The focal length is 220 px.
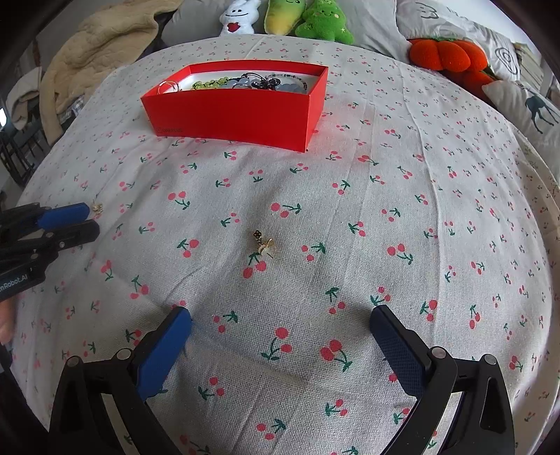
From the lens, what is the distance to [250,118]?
0.510ft

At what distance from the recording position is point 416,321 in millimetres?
101

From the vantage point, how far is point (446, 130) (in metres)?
0.215

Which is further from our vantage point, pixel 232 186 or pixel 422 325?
pixel 232 186

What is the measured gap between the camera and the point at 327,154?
0.546 feet

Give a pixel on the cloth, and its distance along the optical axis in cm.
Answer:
[420, 209], 13.7 cm

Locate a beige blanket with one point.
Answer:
(98, 46)

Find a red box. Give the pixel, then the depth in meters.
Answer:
[234, 112], 0.151 meters

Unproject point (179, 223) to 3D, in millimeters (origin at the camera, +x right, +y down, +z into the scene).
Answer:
(-69, -15, 133)

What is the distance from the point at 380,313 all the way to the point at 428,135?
23.7 centimetres

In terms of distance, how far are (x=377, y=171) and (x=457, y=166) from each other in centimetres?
12.8

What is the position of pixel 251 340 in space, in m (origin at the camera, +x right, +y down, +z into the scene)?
(-0.014, 0.044, 0.095)

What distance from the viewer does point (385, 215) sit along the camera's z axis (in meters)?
0.135

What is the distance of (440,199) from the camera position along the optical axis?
143 millimetres

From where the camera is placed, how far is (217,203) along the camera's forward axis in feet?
0.468

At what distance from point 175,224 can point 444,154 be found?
0.278 meters

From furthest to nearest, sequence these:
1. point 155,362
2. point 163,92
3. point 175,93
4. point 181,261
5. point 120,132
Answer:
1. point 120,132
2. point 163,92
3. point 175,93
4. point 181,261
5. point 155,362

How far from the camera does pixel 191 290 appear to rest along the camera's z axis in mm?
109

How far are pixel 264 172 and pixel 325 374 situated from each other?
0.137 meters

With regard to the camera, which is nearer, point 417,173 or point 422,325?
point 422,325
